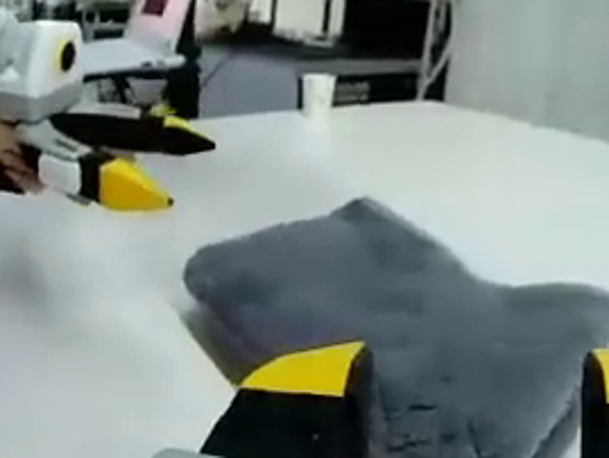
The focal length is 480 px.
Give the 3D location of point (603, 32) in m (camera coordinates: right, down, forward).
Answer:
(1.606, -1.058, 2.089)

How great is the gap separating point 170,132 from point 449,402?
30.6cm

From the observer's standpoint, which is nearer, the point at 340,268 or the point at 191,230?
the point at 340,268

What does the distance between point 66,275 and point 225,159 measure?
1.220 feet

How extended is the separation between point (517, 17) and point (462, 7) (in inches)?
14.86

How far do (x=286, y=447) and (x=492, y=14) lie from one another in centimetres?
298.9

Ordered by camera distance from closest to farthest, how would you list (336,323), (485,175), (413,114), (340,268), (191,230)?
(336,323) < (340,268) < (191,230) < (485,175) < (413,114)

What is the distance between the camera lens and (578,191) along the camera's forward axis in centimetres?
63.1

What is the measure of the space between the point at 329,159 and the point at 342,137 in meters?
0.16

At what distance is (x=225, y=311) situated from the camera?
0.30 metres

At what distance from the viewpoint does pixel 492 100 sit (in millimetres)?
2684

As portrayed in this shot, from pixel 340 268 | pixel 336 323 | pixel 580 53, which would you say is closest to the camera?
pixel 336 323

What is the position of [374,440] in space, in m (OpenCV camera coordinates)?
(0.026, 0.099, 0.208)

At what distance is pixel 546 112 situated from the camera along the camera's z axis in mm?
2468

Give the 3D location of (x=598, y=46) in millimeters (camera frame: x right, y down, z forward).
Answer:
(1590, -986, 2130)

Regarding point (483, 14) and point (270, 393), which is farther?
point (483, 14)

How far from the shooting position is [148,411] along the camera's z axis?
262 mm

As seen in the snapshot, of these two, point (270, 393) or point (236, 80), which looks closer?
point (270, 393)

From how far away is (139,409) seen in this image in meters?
0.26

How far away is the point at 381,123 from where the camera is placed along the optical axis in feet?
3.36

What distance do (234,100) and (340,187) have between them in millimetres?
2008

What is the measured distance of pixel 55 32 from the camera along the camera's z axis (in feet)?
1.06

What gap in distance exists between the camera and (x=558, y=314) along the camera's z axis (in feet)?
0.85
